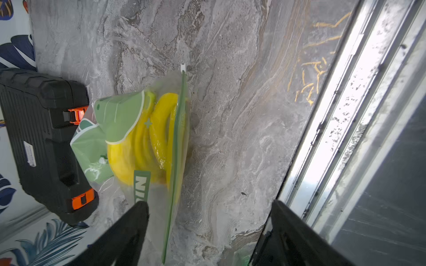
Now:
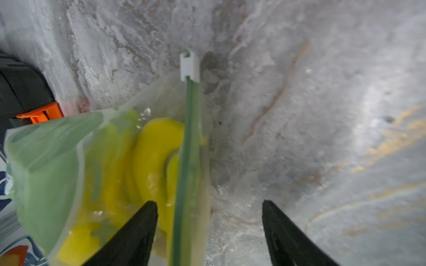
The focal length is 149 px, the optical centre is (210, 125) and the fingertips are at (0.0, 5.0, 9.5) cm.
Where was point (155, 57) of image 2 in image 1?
[166, 69]
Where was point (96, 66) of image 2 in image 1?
[133, 76]
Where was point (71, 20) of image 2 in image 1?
[123, 56]
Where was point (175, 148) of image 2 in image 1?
[174, 105]
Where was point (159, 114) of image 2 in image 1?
[165, 92]
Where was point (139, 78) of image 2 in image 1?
[157, 79]
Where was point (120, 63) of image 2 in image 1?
[148, 73]
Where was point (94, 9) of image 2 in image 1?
[139, 51]
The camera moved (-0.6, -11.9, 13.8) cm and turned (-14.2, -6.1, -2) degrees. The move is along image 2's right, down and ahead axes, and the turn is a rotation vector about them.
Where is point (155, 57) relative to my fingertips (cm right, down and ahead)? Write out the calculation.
Match in image 1: (166, 69)
Lens distortion: small, but non-square pixels can throw off triangulation
Depth ≈ 11.4 cm
Right of the camera ≈ -4.2 cm
Down from the camera ≈ -4.9 cm
Offset = (right, down, depth) − fingertips = (-4.2, -4.9, 11.4) − (0.0, 5.0, 9.5) = (-4.2, -9.9, 1.9) cm
If I closed now, would that point be between the fingertips? no
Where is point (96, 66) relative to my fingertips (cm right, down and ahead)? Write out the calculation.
Match in image 1: (133, 76)
Lens distortion: small
Corrected for the turn = (133, 76) rotated by (14.2, 6.1, 2) degrees = (147, 32)
Disparity in x = 147 − 96 = 51 px
Pixels from centre = 147 − 210 = -63 px
Depth = (focal length × move right − pixels from centre × move ahead) ÷ disparity = (149 × (-0.6) − (-63) × 13.8) ÷ 51 = (-89.4 − (-869.4)) ÷ 51 = 780 ÷ 51 = 15.3 cm
Right of the camera ≈ -11.6 cm
Down from the camera ≈ -5.7 cm
Offset = (right, down, depth) − fingertips = (-11.6, -5.7, 15.3) − (0.0, 5.0, 9.5) = (-11.6, -10.7, 5.8) cm
If I closed now, would that point be between the fingertips? no
